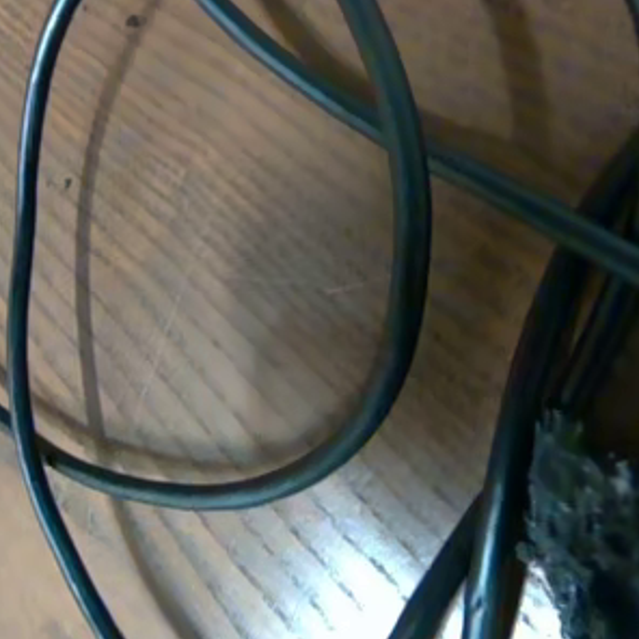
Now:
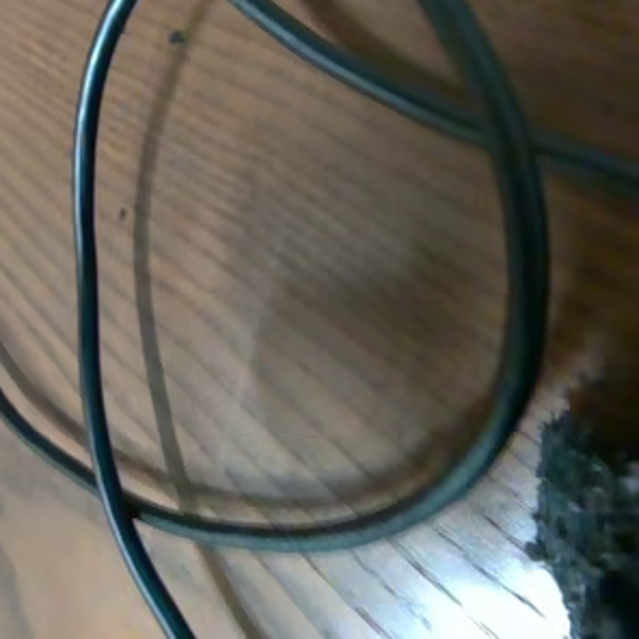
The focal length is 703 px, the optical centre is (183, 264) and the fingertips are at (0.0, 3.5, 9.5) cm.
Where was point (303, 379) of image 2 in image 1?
[213, 352]
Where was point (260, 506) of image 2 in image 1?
[162, 463]
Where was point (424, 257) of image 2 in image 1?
[328, 254]
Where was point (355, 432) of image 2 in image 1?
[251, 404]
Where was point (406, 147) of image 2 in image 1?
[324, 149]
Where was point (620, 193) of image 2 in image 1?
[493, 202]
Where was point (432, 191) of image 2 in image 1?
[341, 192]
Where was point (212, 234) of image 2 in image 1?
[147, 210]
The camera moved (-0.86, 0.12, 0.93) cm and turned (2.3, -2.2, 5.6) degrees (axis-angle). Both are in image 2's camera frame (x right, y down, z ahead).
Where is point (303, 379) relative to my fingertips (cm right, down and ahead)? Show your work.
Same point in image 1: (213, 352)
Lens distortion: small
Corrected for the turn = (213, 352) rotated by (-2.3, 2.2, -5.6) degrees = (250, 376)
Shift in x = 250 - 303 = -53 px
Pixels from centre = 250 - 183 = 67 px
Depth = (focal length * move right - pixels from centre * move ahead) / shift = (703 * (-0.86) - 67 * 0.93) / (-53) = (-604.58 - 62.31) / (-53) = -666.89 / (-53) = 12.6 cm
Right of the camera = (x - centre x) * depth / focal length = (303 - 183) * 12.6 / 703 = 2.2 cm
Down from the camera = (y - centre y) * depth / focal length = (379 - 264) * 12.6 / 703 = 2.1 cm
From the fingertips = (right, down, depth) - fingertips = (2.2, 2.1, 12.6) - (0.0, 3.5, 9.5) = (2.2, -1.4, 3.1) cm
Between the fingers? no
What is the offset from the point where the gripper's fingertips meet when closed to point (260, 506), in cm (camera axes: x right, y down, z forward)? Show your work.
Same point in image 1: (162, 463)
Lens distortion: small
Corrected for the turn = (162, 463) rotated by (-2.3, 2.2, -5.6) degrees = (210, 494)
Shift in x = 210 - 260 = -50 px
Pixels from centre = 210 - 183 = 27 px
Depth = (focal length * move right - pixels from centre * move ahead) / shift = (703 * (-0.86) - 27 * 0.93) / (-50) = (-604.58 - 25.11) / (-50) = -629.69 / (-50) = 12.6 cm
Right of the camera = (x - centre x) * depth / focal length = (260 - 183) * 12.6 / 703 = 1.4 cm
Down from the camera = (y - centre y) * depth / focal length = (506 - 264) * 12.6 / 703 = 4.3 cm
From the fingertips = (right, down, depth) - fingertips = (1.4, 4.3, 12.6) - (0.0, 3.5, 9.5) = (1.4, 0.8, 3.1) cm
Between the fingers? no
